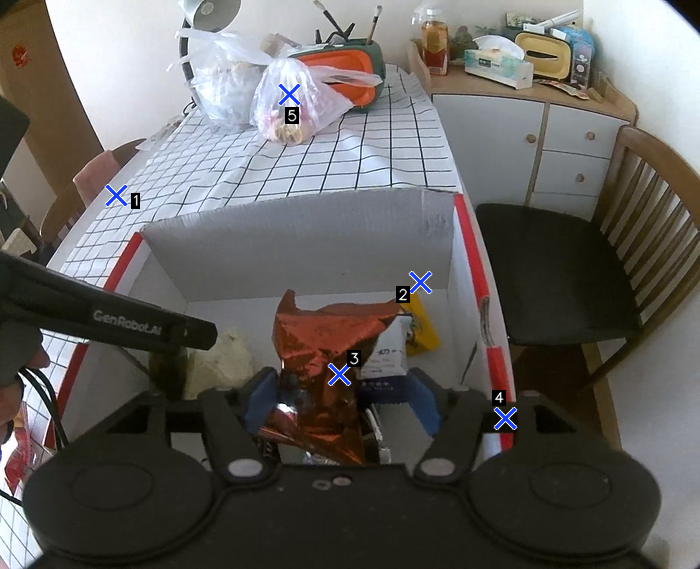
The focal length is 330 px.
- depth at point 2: 285 mm
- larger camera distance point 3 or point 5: point 5
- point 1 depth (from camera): 573 mm
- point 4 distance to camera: 78 mm
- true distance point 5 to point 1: 447 mm
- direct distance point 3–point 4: 65 mm
